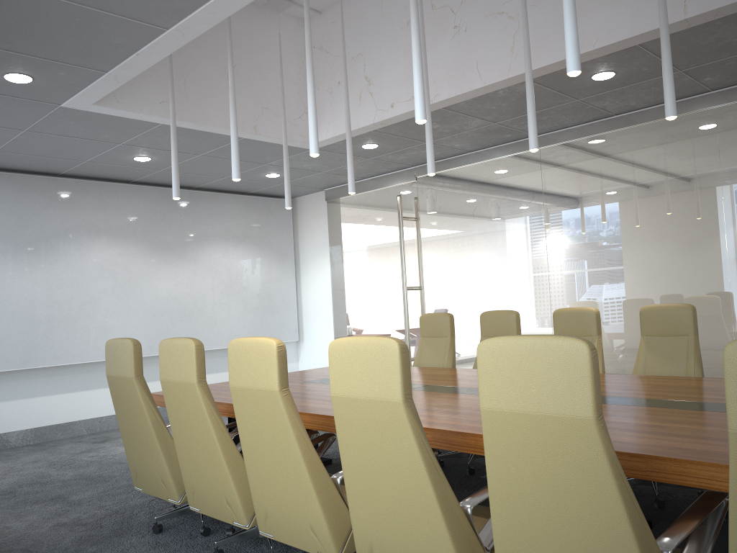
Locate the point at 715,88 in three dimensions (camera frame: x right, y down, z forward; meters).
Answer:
(3.49, -1.89, 6.43)

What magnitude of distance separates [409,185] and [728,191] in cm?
427

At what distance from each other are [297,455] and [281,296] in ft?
25.8

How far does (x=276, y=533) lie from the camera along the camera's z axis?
3493 millimetres

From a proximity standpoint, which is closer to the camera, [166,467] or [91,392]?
[166,467]

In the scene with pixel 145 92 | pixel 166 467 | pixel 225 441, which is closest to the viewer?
pixel 225 441

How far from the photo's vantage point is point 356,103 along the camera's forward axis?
710 centimetres

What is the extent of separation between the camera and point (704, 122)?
6585 mm

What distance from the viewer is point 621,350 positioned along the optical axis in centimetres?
722

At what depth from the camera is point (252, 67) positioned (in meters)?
7.11

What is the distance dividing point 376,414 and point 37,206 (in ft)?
23.6

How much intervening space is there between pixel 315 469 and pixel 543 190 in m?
5.68

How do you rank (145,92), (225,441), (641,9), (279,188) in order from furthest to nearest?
1. (279,188)
2. (145,92)
3. (641,9)
4. (225,441)

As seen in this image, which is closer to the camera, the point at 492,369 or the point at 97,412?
the point at 492,369

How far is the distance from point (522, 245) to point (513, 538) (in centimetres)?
609

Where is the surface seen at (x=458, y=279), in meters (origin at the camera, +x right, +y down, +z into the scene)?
(1.25, 0.04, 8.81)

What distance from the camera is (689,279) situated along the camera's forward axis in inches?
264

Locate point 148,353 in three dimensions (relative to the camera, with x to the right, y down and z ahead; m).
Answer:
(-3.15, 1.10, 9.15)

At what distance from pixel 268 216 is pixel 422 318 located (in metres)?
4.73

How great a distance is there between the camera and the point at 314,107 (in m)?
4.59

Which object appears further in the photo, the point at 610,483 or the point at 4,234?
the point at 4,234

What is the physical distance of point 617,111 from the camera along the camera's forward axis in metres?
7.03

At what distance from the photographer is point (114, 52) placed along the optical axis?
4710mm
